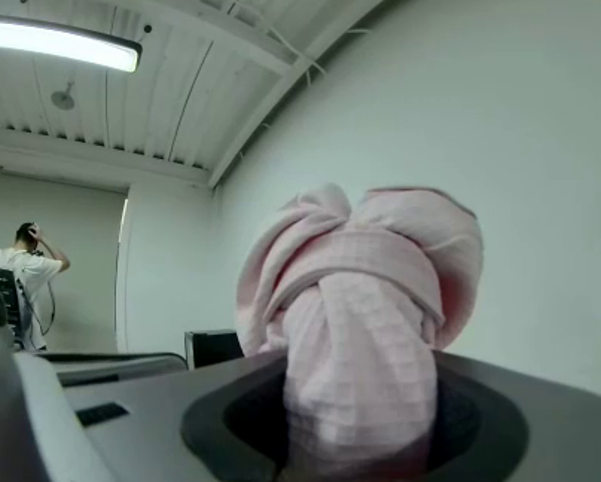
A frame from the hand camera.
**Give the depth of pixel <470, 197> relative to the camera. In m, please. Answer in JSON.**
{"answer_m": 0.553}

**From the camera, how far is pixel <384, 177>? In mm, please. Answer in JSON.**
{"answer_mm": 851}

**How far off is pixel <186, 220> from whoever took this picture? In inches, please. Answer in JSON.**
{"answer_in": 102.3}

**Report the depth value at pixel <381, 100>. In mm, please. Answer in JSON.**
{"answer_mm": 909}

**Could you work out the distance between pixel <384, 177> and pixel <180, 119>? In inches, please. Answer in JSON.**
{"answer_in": 84.1}

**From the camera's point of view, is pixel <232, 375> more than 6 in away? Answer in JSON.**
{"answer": false}

